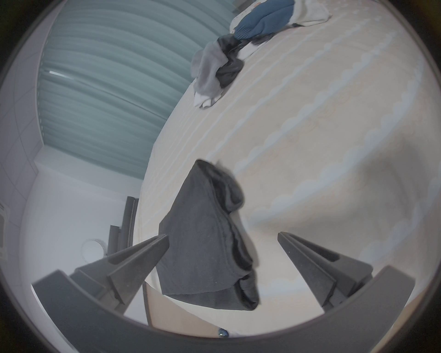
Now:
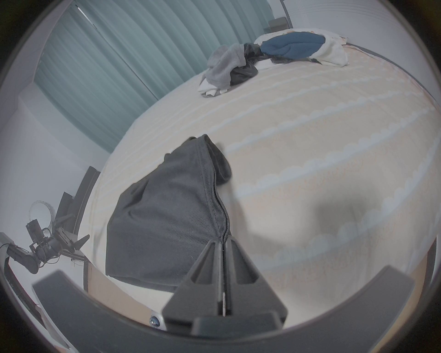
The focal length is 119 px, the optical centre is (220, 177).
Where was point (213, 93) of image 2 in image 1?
[209, 103]
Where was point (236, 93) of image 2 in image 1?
[229, 96]
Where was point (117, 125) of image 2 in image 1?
[138, 155]
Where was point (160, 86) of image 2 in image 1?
[162, 106]
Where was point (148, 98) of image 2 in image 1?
[156, 120]
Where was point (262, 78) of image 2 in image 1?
[250, 69]
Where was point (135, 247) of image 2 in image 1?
[180, 272]
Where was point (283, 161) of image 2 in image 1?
[295, 175]
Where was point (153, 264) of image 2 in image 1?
[197, 286]
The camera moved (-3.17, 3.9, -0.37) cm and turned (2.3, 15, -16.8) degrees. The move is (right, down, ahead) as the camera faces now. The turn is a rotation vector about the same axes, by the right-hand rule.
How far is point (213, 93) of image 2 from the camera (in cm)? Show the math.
Same point in image 1: (209, 103)
Lens distortion: too large to triangulate
Depth by eye ≈ 32.0 cm
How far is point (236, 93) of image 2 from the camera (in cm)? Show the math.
Same point in image 1: (229, 96)
Lens distortion: too large to triangulate
Depth by eye ≈ 27.6 cm
